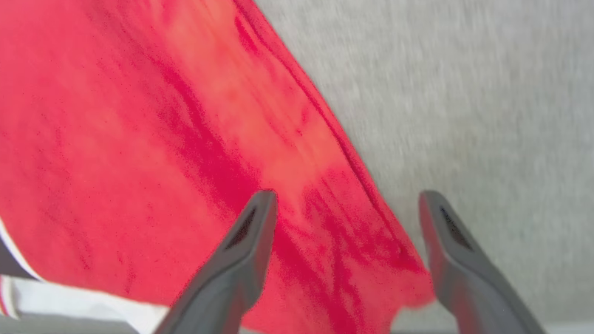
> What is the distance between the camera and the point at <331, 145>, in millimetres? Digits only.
164
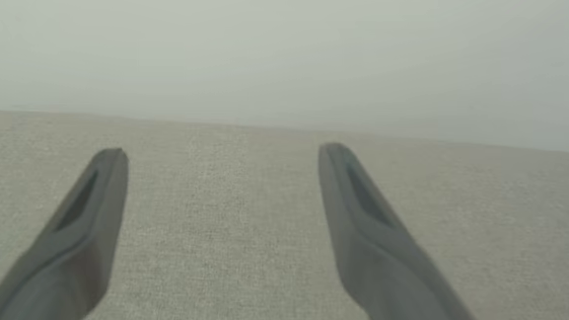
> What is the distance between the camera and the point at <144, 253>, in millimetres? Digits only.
305
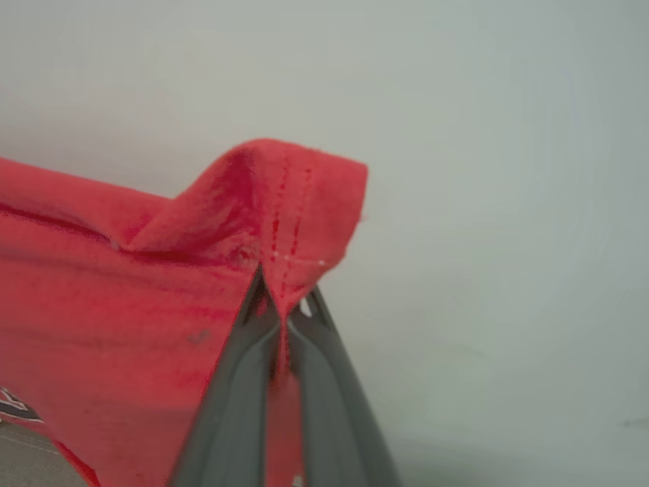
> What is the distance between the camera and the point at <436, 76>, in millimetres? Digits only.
220
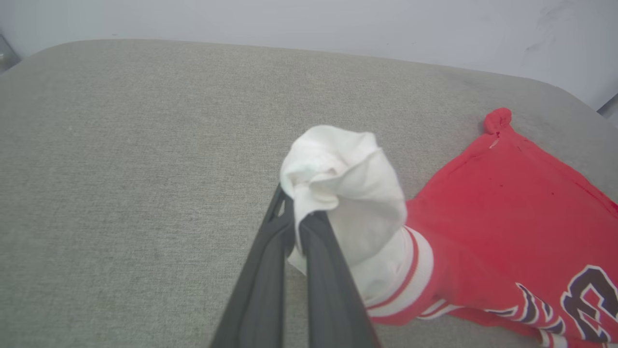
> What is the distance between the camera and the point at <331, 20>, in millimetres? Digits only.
570
